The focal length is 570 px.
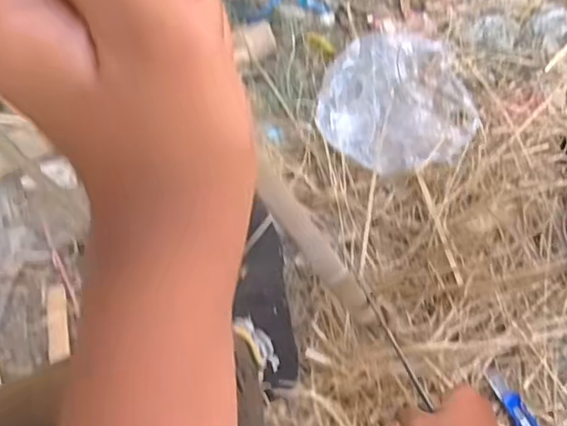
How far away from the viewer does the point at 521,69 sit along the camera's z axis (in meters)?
0.79

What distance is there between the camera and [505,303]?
622mm

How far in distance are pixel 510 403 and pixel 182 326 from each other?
549 mm

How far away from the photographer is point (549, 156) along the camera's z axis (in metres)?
0.72

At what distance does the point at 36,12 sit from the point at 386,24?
78.9cm

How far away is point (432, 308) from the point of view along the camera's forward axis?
0.68 m

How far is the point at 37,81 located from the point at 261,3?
2.555 feet

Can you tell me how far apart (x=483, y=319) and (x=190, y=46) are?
1.889ft

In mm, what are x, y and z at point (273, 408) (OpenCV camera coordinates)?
(-4, 219, 677)

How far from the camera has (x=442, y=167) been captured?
0.72 m

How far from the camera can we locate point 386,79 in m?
0.74

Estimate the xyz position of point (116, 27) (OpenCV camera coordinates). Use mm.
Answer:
(-39, -46, 150)

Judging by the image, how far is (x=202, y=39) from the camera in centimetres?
15.7

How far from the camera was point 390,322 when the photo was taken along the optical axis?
0.69m

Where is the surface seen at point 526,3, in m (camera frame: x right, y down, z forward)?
(0.395, -0.343, 0.848)

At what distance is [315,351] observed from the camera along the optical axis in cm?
66.7

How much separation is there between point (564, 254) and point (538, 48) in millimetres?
330

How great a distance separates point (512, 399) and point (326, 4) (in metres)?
0.63
